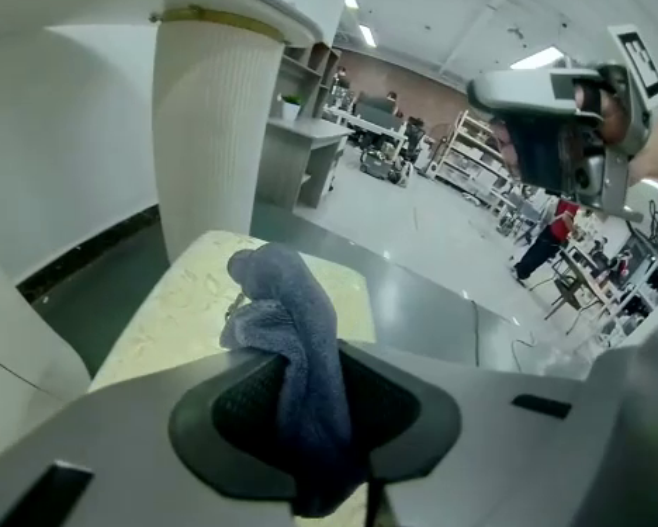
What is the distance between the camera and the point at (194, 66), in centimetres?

23 centimetres.

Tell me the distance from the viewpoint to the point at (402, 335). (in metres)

About 0.82 metres.

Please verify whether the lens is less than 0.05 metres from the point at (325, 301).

nope

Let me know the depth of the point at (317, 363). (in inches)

It's roughly 4 inches from the lens.

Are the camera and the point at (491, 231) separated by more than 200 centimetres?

yep

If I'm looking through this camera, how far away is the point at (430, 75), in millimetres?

I'd say 3713 millimetres.

